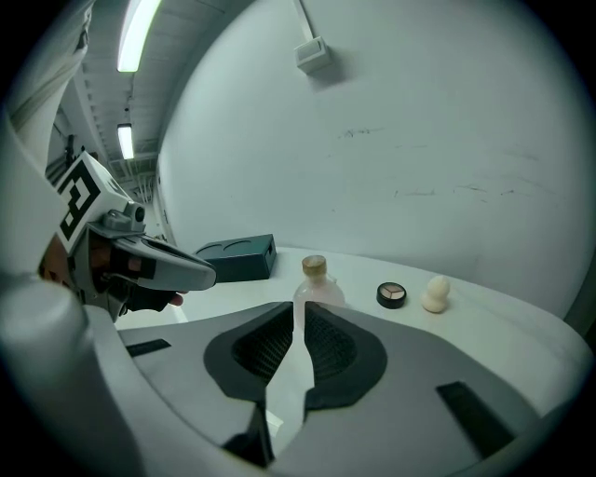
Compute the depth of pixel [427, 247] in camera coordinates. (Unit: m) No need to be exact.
0.26 m
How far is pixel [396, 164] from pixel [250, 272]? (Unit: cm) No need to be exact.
42 cm
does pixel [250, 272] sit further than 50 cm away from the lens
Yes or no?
No
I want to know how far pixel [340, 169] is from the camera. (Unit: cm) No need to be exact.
33 cm
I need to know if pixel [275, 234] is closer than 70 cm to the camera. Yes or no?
Yes
